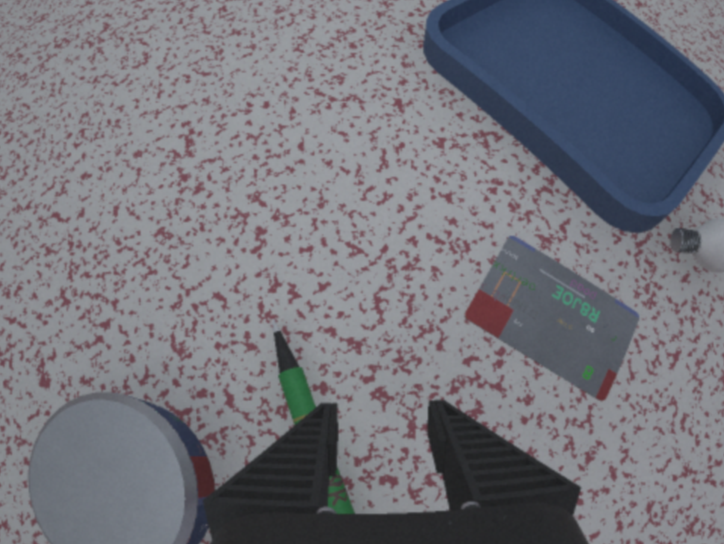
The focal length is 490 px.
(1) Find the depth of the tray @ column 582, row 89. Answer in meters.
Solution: Estimated at 0.290 m.
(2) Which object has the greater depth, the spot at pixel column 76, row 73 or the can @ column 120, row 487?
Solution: The spot at pixel column 76, row 73 lies farther out.
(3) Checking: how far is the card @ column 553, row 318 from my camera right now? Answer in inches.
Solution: Estimated at 9.3 in.
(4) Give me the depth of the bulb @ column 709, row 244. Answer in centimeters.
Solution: 22.7 cm, roughly.
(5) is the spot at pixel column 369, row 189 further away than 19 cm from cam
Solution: Yes
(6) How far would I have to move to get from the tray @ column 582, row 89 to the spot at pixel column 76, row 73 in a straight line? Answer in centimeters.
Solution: I get 35.8 cm.
